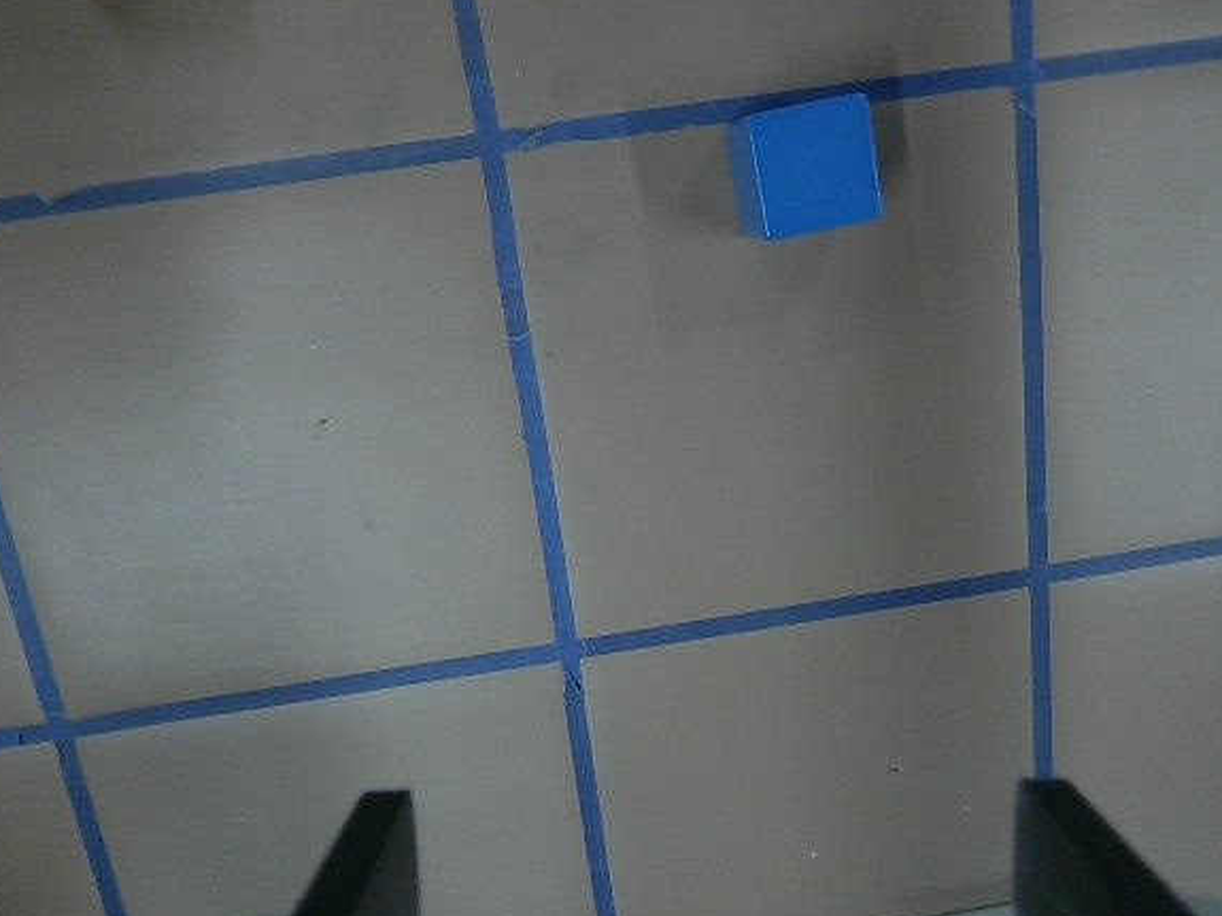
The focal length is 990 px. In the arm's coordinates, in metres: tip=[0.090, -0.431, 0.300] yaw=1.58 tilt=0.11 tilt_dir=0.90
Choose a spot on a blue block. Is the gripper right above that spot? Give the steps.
Blue block: at (804, 158)
Going straight down, the gripper lands at: (609, 464)
Error right in the image ≈ 0.079 m
Error up in the image ≈ 0.132 m
Image right, in the arm's axes = (cos(yaw), sin(yaw)) = (cos(1.58), sin(1.58)) = (-0.009, 1.000)
Image up, in the arm's axes = (-sin(yaw), cos(yaw)) = (-1.000, -0.009)
Move = error right * image right + error up * image up = 0.079 * (-0.009, 1.000) + 0.132 * (-1.000, -0.009) = (-0.133, 0.078) m
New position = tip + move = (0.090, -0.431) + (-0.133, 0.078) = (-0.043, -0.353) m
Length of the move = sqrt((-0.133)^2 + 0.078^2) = 0.154 m
Lined up (within 0.02 m)? 0.154 >= 0.02, so no
